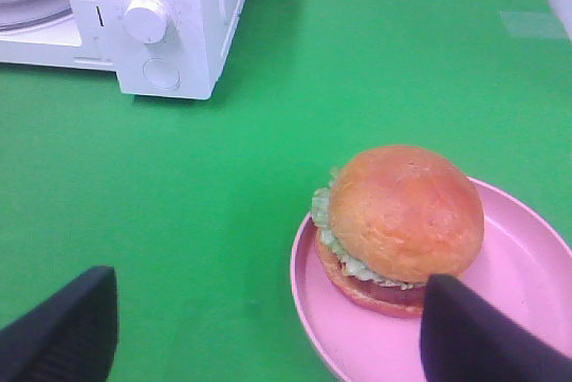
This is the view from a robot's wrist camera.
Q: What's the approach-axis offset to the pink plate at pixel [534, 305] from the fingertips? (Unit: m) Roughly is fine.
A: 0.20
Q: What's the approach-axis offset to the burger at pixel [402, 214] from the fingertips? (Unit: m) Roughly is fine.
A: 0.18
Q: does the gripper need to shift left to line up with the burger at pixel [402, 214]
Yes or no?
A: no
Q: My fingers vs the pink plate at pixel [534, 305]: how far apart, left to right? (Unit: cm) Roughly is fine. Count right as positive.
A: 18
